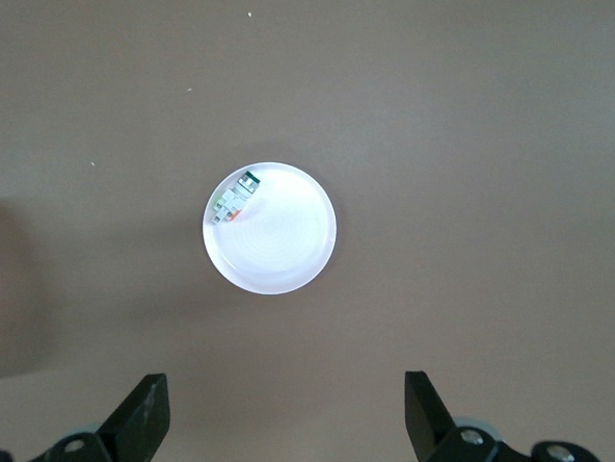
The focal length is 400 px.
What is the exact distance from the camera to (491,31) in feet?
1.805

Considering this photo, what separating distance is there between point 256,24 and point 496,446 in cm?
56.0

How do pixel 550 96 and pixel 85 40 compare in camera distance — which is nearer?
pixel 85 40

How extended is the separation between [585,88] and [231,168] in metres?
0.517

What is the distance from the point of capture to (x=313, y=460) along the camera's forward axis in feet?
2.051

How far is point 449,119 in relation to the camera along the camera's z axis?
0.564 meters

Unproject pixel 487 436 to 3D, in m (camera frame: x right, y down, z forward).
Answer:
(0.047, 0.054, 0.104)

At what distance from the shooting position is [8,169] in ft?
1.799

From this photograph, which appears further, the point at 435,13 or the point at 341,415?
the point at 341,415

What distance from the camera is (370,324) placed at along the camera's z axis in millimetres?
599

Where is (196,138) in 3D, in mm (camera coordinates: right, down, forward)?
(-152, -126, 553)

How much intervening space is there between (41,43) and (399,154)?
50.1 centimetres

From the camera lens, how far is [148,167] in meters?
0.556

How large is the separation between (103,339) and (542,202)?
67.6 centimetres

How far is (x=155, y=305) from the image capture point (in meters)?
0.582

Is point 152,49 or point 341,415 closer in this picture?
point 152,49

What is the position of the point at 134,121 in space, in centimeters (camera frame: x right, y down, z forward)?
(-23.5, -14.9, 54.7)

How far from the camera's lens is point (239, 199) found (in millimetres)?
535

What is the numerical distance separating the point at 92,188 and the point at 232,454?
44.6cm

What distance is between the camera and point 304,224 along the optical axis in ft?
1.873

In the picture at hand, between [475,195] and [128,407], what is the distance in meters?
0.555
